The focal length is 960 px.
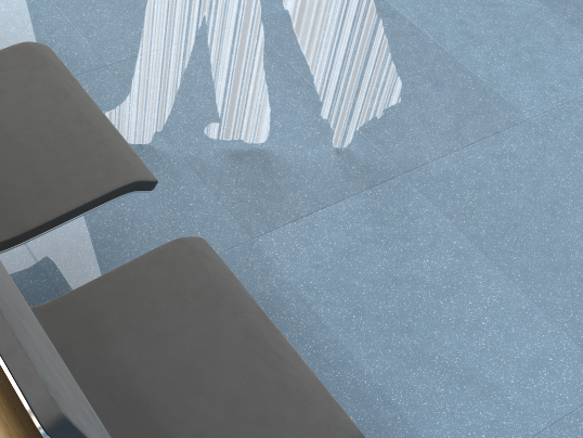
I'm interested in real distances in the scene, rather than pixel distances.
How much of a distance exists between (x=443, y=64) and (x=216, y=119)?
0.84 m

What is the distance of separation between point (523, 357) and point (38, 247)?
45.1 inches

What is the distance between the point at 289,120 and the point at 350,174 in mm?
245

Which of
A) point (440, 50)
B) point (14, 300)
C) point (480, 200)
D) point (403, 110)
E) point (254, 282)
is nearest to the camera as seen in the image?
point (14, 300)

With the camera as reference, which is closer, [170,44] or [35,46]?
[35,46]

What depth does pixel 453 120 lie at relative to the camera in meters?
2.79

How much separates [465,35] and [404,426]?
1.48 meters

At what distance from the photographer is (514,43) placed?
3104 mm

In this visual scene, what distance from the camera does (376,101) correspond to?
253 centimetres

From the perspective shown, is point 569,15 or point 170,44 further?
point 569,15

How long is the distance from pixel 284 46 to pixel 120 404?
161 cm

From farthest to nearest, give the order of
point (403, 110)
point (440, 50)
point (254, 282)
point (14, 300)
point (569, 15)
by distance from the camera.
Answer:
point (569, 15) > point (440, 50) > point (403, 110) > point (254, 282) > point (14, 300)

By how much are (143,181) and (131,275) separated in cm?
24

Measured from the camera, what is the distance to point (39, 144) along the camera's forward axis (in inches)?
74.3

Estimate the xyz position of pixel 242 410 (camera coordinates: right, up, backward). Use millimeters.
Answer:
(-80, -308, -1560)

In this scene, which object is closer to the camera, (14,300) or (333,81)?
(14,300)

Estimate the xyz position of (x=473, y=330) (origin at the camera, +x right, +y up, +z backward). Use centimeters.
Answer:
(42, -26, -228)

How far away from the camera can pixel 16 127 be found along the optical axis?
1911 mm

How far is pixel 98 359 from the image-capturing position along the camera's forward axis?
160 cm

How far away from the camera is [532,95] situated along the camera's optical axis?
2933 mm

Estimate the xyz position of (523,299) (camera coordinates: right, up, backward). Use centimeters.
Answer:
(55, -19, -237)

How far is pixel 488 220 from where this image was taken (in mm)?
2539

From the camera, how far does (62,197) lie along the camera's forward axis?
1806mm
